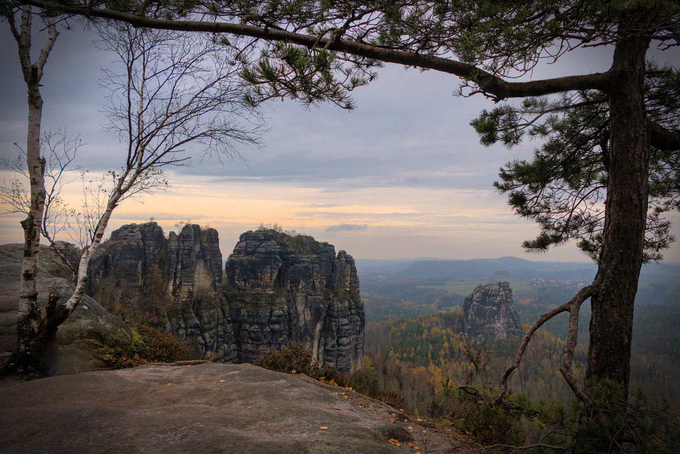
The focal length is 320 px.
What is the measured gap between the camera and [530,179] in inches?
244

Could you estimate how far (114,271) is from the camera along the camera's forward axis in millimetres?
34094

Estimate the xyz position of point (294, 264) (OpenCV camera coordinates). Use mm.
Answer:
(-6473, 5307, 45938)

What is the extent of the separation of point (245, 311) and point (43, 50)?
38.4 meters

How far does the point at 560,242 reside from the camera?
21.4 feet

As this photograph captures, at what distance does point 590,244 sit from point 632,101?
11.4 ft

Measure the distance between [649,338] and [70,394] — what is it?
27.1ft

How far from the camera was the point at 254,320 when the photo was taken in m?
40.9

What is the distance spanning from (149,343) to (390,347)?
242ft

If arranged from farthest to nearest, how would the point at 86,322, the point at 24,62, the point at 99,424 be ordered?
the point at 86,322 > the point at 24,62 > the point at 99,424

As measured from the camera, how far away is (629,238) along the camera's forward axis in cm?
400

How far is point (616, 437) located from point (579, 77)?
436 centimetres

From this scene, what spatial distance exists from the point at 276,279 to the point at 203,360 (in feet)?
127

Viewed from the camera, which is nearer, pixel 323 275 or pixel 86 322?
pixel 86 322

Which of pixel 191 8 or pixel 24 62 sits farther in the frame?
pixel 24 62

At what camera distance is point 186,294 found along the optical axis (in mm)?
38125

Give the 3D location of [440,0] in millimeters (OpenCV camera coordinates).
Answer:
(1407, -3181, 4555)

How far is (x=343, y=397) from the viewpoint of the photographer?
5969 millimetres

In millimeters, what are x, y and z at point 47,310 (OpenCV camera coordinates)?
(-5446, 1564, 6035)

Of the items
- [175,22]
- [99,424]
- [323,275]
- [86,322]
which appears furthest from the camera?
[323,275]

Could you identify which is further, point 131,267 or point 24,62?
point 131,267

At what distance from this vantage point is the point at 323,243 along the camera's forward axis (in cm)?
5447

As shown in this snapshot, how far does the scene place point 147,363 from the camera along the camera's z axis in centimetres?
732
